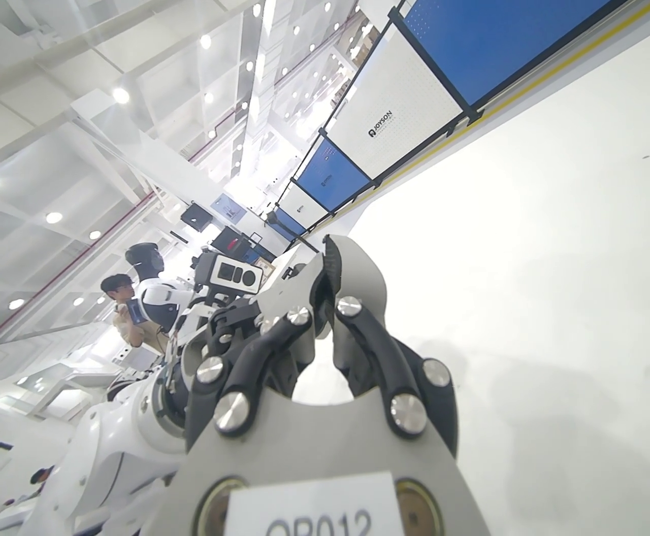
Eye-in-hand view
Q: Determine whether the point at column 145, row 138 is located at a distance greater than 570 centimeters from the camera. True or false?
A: False.
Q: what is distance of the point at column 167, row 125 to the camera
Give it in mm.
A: It's roughly 3865 millimeters from the lens.
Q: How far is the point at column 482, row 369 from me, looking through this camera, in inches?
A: That's 7.2 inches.
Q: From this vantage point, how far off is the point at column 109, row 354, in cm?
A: The point at column 109, row 354 sits about 403.0 centimeters away.
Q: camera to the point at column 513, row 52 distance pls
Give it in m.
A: Estimated at 1.425 meters.
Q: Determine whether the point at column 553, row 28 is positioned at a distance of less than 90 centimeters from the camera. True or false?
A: False.
